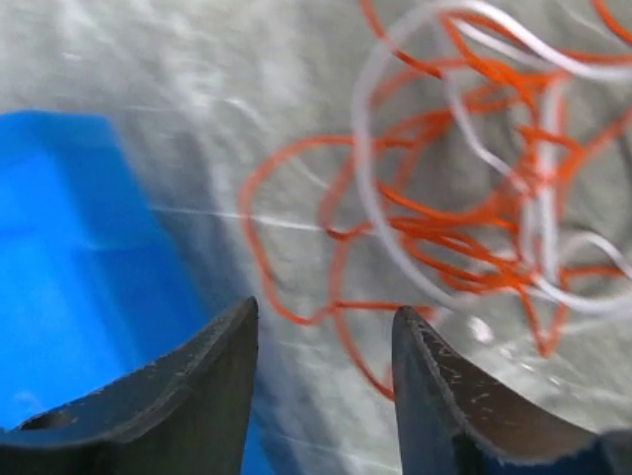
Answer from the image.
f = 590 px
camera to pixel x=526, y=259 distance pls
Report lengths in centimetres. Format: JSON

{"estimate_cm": 16.9}

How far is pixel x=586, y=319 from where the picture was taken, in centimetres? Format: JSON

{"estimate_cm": 16.5}

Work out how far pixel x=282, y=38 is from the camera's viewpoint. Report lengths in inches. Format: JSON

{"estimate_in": 7.4}

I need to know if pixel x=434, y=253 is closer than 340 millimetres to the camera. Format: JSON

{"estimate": true}

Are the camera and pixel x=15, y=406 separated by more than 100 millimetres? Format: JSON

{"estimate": true}

